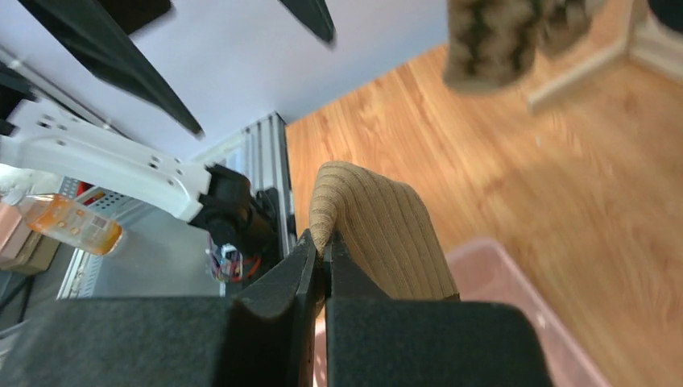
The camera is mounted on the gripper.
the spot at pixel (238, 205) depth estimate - 0.452 m.
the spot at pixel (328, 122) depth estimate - 0.649 m.
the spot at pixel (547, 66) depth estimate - 0.485 m.
